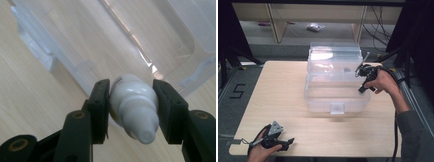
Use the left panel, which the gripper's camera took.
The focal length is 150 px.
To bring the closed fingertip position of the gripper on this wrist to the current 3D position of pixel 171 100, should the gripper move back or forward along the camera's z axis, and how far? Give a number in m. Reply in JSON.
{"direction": "back", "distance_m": 0.037}

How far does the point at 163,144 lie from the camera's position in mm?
266

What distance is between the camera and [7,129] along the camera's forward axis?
273 millimetres

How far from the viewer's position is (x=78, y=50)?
0.259m

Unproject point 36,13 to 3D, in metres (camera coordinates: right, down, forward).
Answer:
(-0.121, -0.115, 0.257)

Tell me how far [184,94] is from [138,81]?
103 mm

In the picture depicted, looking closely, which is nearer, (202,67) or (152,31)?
(202,67)

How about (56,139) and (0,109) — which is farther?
(0,109)

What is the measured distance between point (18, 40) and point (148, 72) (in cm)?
23.2

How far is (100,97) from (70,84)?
7.60 inches

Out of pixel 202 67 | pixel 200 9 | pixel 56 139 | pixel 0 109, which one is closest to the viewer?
pixel 56 139

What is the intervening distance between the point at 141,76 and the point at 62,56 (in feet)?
0.481

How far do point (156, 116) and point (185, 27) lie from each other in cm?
24.0

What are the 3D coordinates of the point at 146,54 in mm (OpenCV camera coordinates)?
(68, -46, 256)

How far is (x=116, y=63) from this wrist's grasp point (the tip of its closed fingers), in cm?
15.2

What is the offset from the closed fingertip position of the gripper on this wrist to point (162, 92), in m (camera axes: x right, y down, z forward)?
(0.016, 0.001, -0.027)

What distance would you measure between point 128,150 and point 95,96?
0.742 ft

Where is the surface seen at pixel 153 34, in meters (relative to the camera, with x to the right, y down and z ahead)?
(0.080, -0.081, 0.252)

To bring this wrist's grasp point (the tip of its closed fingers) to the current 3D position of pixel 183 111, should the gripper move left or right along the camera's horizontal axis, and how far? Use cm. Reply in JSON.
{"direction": "right", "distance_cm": 2.1}

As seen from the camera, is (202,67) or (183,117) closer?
(183,117)

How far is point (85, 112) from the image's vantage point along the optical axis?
72mm

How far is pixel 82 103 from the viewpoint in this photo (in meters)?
0.266

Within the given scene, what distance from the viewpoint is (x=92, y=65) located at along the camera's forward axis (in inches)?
10.25

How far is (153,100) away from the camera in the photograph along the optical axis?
85mm

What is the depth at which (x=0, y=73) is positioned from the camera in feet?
0.875

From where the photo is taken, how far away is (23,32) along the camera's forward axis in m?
0.200

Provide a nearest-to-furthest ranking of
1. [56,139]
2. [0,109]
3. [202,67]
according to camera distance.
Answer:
[56,139] < [202,67] < [0,109]
